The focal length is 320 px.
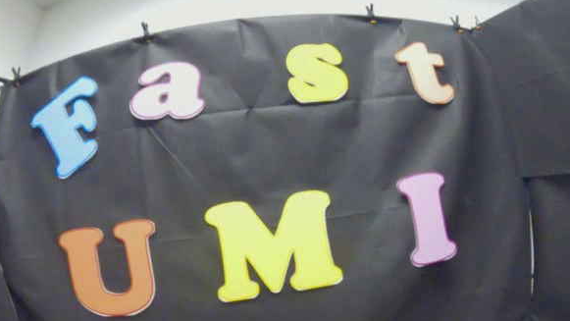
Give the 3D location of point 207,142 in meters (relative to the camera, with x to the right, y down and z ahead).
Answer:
(-0.227, -0.066, 0.922)

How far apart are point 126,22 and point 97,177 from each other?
79.2cm

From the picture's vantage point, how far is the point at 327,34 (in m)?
1.115

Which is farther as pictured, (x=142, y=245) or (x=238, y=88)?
(x=238, y=88)

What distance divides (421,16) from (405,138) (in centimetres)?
76.2

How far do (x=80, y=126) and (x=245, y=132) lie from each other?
568mm

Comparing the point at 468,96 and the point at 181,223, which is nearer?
the point at 181,223

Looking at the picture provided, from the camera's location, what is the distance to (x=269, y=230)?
85.9 cm

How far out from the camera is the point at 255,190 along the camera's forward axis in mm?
890

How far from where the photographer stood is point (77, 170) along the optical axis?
84.8cm

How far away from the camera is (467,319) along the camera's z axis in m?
0.786

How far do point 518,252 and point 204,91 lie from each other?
124.0 centimetres

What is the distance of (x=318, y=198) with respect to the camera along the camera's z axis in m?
0.905

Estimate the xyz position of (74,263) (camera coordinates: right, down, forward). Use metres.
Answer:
(-0.632, 0.311, 0.737)

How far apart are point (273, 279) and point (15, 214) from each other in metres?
0.884

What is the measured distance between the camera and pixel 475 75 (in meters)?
1.070

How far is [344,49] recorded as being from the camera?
1098 millimetres

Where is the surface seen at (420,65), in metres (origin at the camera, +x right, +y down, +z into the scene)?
(0.503, -0.444, 1.080)

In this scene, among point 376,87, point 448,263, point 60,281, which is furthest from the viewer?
point 376,87

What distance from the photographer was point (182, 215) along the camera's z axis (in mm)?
843

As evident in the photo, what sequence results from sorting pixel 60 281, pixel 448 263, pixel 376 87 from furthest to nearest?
pixel 376 87
pixel 448 263
pixel 60 281

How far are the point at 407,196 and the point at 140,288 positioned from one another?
0.846 meters

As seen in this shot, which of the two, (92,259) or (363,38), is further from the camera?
(363,38)
